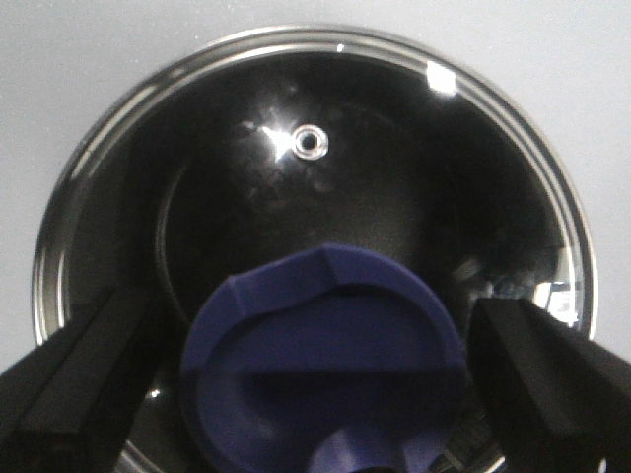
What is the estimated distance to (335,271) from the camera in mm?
100

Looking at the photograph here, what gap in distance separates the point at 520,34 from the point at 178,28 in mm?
159

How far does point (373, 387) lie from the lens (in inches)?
4.17

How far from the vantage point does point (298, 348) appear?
0.10 m

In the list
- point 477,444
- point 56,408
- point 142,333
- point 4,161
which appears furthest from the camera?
point 4,161

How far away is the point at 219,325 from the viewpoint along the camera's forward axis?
0.10 metres

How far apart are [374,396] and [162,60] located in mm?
185

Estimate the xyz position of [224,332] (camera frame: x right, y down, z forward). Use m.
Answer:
(-0.019, 0.024, 0.100)

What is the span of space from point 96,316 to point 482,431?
0.14 metres

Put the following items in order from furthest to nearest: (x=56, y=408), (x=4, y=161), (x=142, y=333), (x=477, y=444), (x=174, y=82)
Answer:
(x=4, y=161)
(x=477, y=444)
(x=174, y=82)
(x=142, y=333)
(x=56, y=408)

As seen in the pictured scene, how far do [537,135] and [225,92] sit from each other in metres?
0.10

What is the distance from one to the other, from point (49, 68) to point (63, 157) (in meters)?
0.04

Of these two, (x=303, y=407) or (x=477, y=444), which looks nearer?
(x=303, y=407)

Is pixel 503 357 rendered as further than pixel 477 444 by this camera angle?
No

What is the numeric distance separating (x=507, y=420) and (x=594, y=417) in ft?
0.05

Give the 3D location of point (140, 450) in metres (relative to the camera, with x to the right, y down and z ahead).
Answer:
(-0.060, 0.081, 0.167)

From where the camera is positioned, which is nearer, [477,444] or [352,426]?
[352,426]

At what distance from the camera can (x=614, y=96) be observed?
0.23 meters

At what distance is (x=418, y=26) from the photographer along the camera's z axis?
0.23m

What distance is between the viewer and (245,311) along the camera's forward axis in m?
0.10

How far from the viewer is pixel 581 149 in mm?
238

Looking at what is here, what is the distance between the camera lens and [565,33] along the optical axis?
230mm

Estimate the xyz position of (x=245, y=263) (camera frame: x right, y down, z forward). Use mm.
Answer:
(-34, 24, 232)
